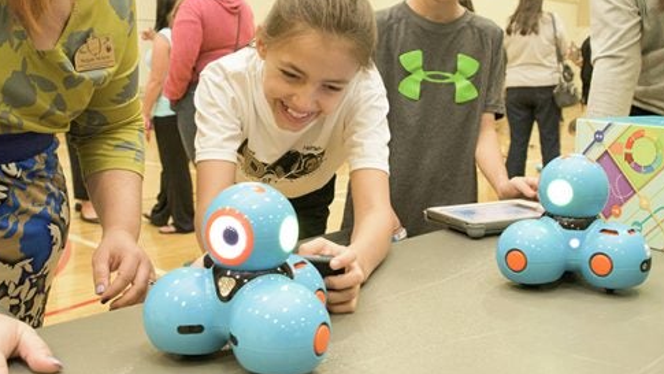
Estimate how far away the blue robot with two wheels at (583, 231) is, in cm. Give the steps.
Endpoints: (496, 246), (649, 247)
Actual span: about 16.4 cm
Span in the image = sqrt((649 - 496)^2 + (247 - 246)^2) = 153 px
Focal length: about 730 px
Distance from the camera = focal length * actual span / span in the image = 730 * 16.4 / 153 = 78.2 cm
